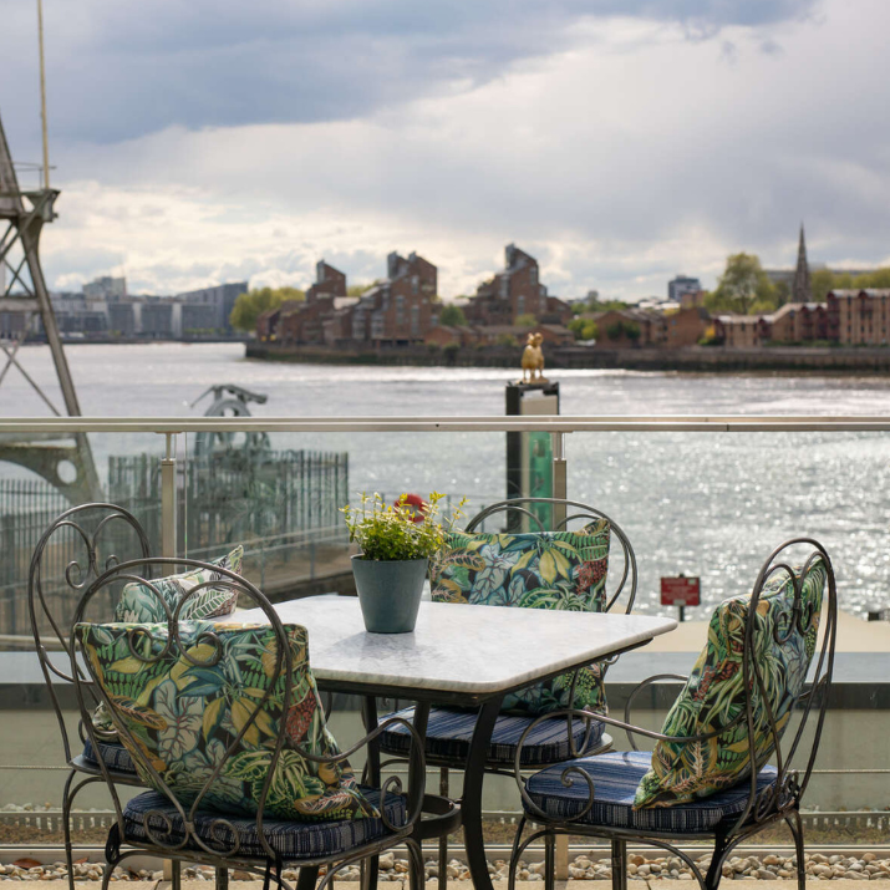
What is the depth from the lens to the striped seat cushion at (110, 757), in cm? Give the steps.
Edge pixels: (81, 756), (133, 762)
Physical span across the line of sight ≈ 11.2 cm
Span in the image = √((133 - 81)² + (762 - 756)²) = 52 px
Focal length ≈ 1290 px
Distance from the camera = focal length · physical span / span in the image = 1290 · 11.2 / 52 = 277.8 cm
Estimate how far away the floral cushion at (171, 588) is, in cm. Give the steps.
Edge pixels: (114, 615), (240, 571)
Physical span across the line of sight ≈ 30.4 cm
Span in the image = √((240 - 114)² + (615 - 571)²) = 133 px
Distance from the camera = focal length · physical span / span in the image = 1290 · 30.4 / 133 = 294.9 cm
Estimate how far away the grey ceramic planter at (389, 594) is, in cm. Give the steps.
Edge pixels: (389, 560), (389, 633)
Physical span across the line of sight ≈ 15.2 cm
Span in the image = 633 - 560 = 73 px
Distance from the camera = focal length · physical span / span in the image = 1290 · 15.2 / 73 = 268.6 cm
